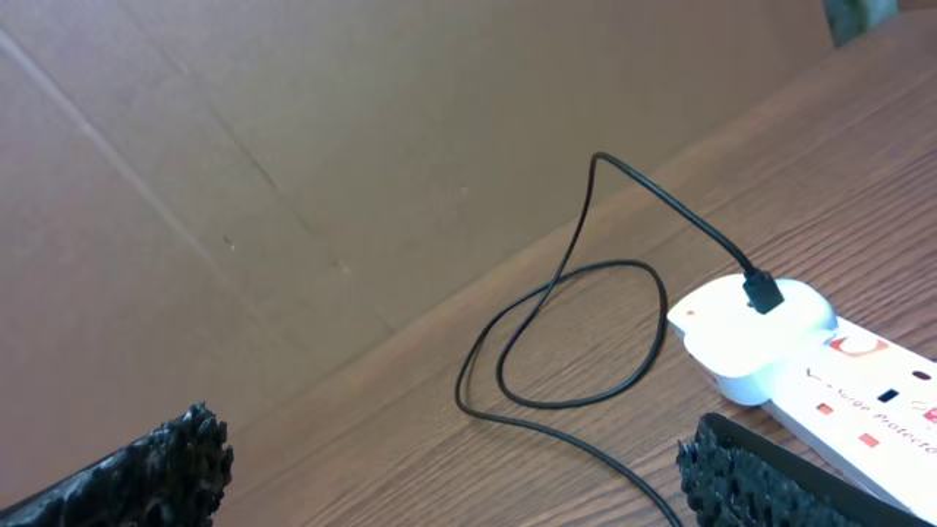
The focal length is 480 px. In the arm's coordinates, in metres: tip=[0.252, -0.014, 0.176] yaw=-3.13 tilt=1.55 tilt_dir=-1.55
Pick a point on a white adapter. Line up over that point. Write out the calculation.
White adapter: at (754, 344)
Going straight down, the gripper lands: below the picture
Offset right in the picture ≈ 0.083 m
Offset up in the picture ≈ 0.129 m
Picture right, in the arm's axes = (cos(yaw), sin(yaw)) = (cos(-3.13), sin(-3.13)) = (-1.000, -0.012)
Picture up, in the arm's axes = (-sin(yaw), cos(yaw)) = (0.012, -1.000)
Move = offset right × picture right + offset up × picture up = 0.083 × (-1.000, -0.012) + 0.129 × (0.012, -1.000) = (-0.081, -0.130) m
Goal = tip + move = (0.252, -0.014) + (-0.081, -0.130) = (0.171, -0.144) m
Distance to move = √((-0.081)² + (-0.130)²) = 0.153 m
Lined up to begin with (within 0.02 m)? 0.153 ≥ 0.02, so no
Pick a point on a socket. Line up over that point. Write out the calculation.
Socket: at (820, 365)
Going straight down, the gripper lands: below the picture
Offset right in the picture ≈ 0.105 m
Offset up in the picture ≈ 0.121 m
Picture right, in the arm's axes = (cos(yaw), sin(yaw)) = (cos(-3.13), sin(-3.13)) = (-1.000, -0.012)
Picture up, in the arm's axes = (-sin(yaw), cos(yaw)) = (0.012, -1.000)
Move = offset right × picture right + offset up × picture up = 0.105 × (-1.000, -0.012) + 0.121 × (0.012, -1.000) = (-0.104, -0.122) m
Goal = tip + move = (0.252, -0.014) + (-0.104, -0.122) = (0.148, -0.136) m
Distance to move = √((-0.104)² + (-0.122)²) = 0.160 m
Lined up to begin with (within 0.02 m)? 0.160 ≥ 0.02, so no
